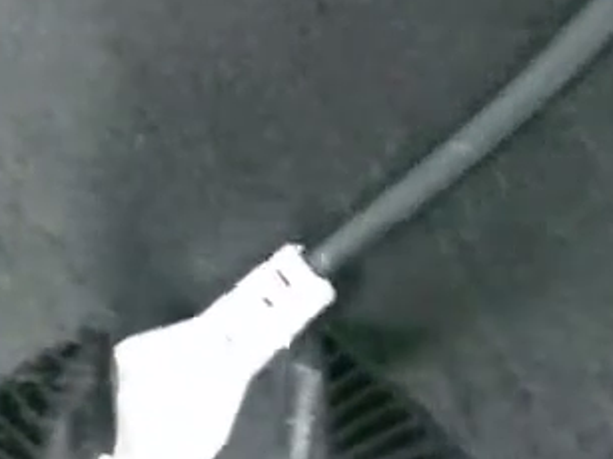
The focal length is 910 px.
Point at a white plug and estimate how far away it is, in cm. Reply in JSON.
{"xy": [182, 374], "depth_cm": 11.6}
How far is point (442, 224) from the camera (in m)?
0.110
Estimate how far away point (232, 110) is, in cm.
10.9
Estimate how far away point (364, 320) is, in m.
0.117
